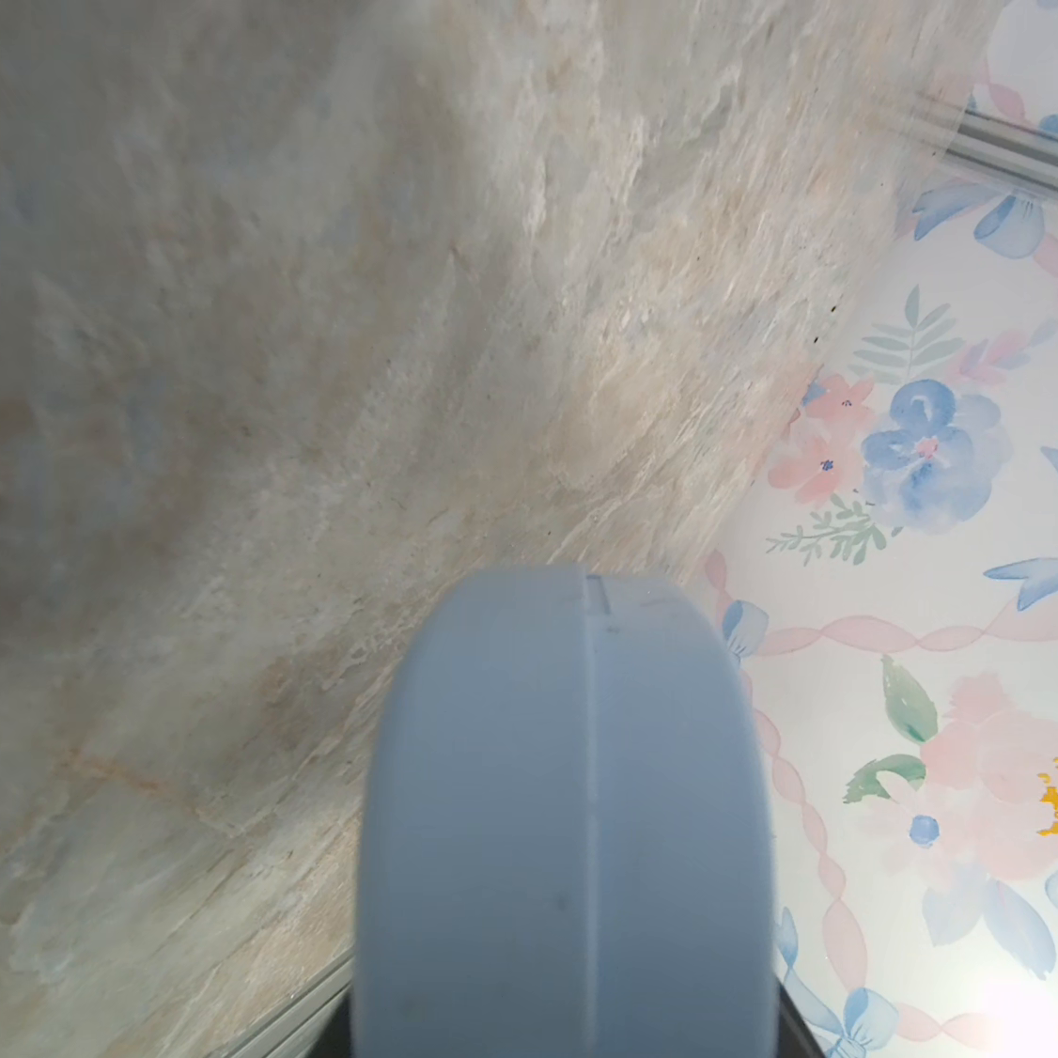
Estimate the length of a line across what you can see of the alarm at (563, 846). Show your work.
True size ≈ 3.8 cm
Edges: (359, 846), (771, 846)
Apparent size = 771 - 359 = 412 px
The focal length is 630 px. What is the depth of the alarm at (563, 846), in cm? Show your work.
Depth = focal length · true size / apparent size = 630 · 3.8 / 412 = 5.8 cm
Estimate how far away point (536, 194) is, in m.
0.14
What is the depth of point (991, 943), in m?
0.64
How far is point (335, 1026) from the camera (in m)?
0.08
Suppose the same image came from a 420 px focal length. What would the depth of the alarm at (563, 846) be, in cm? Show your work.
Depth = focal length · true size / apparent size = 420 · 3.8 / 412 = 3.9 cm
